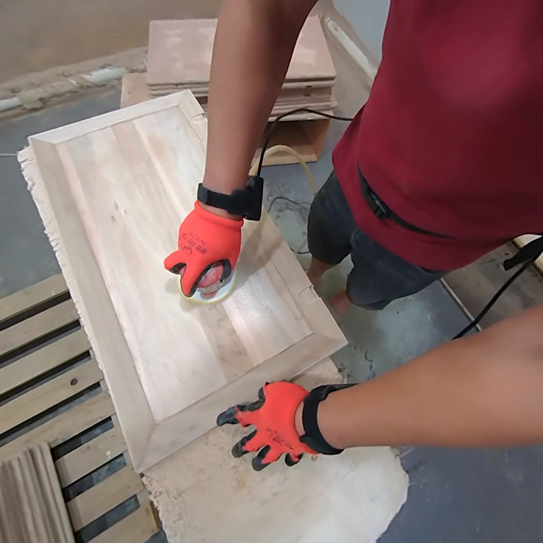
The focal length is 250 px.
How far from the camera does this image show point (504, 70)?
151 mm

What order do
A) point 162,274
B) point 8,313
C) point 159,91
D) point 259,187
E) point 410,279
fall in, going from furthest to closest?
1. point 8,313
2. point 159,91
3. point 410,279
4. point 162,274
5. point 259,187

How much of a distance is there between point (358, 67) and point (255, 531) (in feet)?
7.658

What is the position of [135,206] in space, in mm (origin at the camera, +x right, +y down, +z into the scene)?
(-290, -139, 539)

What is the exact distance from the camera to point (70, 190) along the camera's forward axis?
1.785 feet

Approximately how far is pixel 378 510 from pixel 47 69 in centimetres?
240.9

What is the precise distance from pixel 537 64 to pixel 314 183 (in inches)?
55.38

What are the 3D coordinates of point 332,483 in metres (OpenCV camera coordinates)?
(0.098, 0.341, 0.404)

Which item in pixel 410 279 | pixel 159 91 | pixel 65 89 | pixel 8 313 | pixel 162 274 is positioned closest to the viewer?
pixel 162 274

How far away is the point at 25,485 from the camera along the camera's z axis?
2.687 ft

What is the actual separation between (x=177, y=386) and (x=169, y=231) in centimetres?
29.9

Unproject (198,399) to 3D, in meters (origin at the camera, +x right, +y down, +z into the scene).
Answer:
(-0.123, 0.213, 0.421)

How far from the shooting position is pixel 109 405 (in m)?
0.992

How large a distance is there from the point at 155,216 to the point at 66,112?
169.9cm

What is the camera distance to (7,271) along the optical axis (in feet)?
4.116

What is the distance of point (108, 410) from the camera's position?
98.6 cm

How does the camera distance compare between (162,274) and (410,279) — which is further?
(410,279)

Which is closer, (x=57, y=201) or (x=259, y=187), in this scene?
(x=259, y=187)

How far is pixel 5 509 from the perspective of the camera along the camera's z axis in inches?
29.67

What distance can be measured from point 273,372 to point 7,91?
2.269 m

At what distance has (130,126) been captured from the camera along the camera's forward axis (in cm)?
61.0

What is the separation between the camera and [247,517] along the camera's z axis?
38.3 cm
